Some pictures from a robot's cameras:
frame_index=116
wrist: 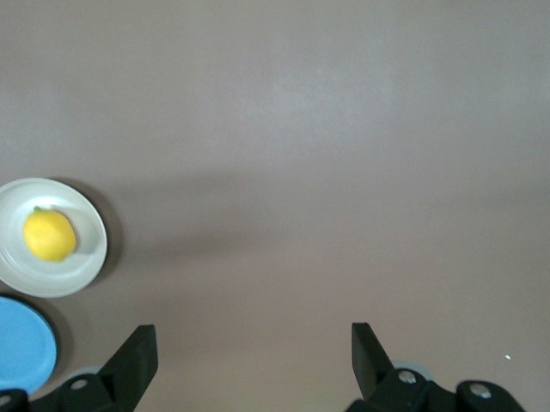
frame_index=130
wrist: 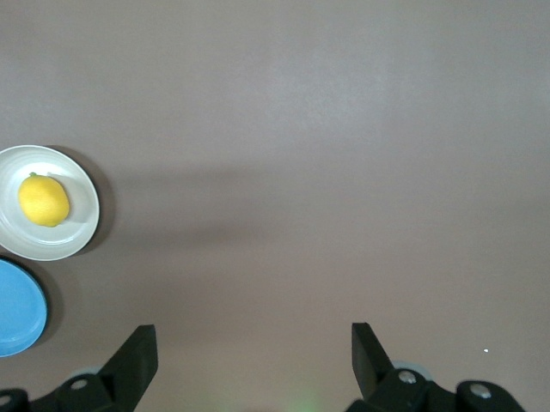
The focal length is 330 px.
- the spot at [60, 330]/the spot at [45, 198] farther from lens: the spot at [60, 330]
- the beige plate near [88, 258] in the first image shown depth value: 22.0 inches
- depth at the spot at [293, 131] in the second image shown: 22.2 inches
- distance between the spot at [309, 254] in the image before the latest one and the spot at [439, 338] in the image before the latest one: 12.6 inches
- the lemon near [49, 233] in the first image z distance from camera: 19.7 inches
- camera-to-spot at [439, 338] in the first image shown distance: 25.5 inches
